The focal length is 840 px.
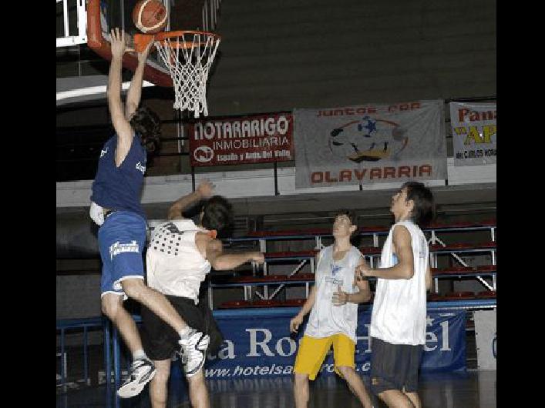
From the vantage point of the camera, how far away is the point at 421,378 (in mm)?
12261

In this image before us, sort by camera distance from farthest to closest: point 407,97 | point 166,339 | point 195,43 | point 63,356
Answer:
point 407,97 > point 63,356 > point 195,43 > point 166,339

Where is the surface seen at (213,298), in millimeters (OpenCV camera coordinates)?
(-1470, 2370, 21165)

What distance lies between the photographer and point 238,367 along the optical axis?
13035 millimetres

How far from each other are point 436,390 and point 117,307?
5733 mm

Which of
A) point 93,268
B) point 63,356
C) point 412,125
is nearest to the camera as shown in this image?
point 63,356

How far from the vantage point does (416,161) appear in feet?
53.3

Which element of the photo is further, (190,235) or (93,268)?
(93,268)

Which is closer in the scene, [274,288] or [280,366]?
[280,366]

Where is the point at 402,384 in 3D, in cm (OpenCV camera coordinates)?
(97, 135, 631)

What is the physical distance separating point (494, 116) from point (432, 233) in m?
2.80

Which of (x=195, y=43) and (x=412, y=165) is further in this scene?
(x=412, y=165)

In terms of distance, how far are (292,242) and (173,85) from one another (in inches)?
501

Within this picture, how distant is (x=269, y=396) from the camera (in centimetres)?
1081

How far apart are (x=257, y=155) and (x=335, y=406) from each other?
27.1 ft

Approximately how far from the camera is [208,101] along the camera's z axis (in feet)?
65.1

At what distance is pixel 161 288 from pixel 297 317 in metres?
1.79

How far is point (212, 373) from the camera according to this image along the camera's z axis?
1304 centimetres

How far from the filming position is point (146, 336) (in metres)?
6.97

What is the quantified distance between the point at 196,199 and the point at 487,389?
5.14 m

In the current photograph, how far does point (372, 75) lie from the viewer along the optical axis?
19674mm

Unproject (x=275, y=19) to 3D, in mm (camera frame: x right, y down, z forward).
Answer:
(77, -4616, 21078)

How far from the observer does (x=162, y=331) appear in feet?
22.5
